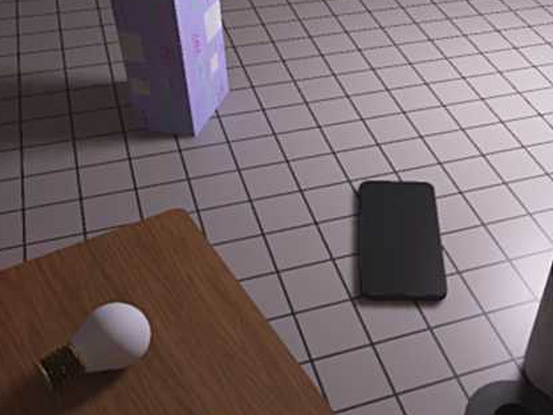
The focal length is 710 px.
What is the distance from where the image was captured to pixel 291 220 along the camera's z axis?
2.209 ft

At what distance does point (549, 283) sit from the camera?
46.5 cm

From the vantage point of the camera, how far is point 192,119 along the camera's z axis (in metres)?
0.766

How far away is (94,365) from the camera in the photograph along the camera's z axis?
0.528 metres

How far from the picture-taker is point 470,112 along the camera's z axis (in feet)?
2.630

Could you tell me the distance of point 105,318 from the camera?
0.530m

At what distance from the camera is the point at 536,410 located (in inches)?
18.87
